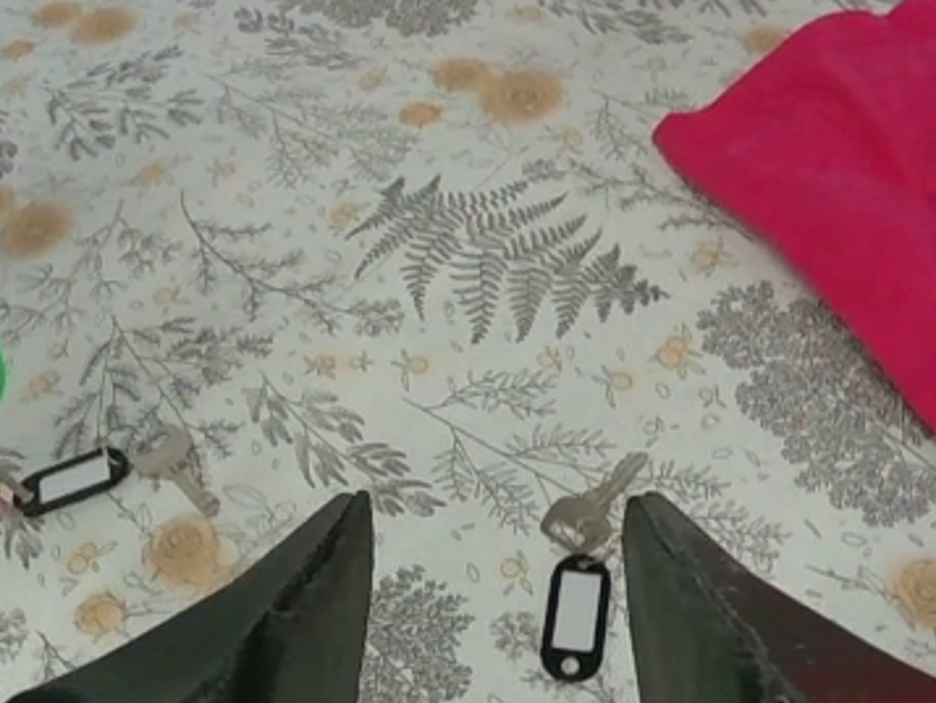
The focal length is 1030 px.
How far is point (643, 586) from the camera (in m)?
0.133
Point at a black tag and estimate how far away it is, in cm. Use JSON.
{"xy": [103, 468], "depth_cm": 42.6}
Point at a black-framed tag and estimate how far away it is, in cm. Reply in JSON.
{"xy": [580, 591], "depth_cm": 37.4}
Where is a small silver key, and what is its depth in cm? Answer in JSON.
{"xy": [166, 460], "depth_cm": 42.8}
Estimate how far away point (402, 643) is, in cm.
37.1
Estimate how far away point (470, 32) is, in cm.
59.4
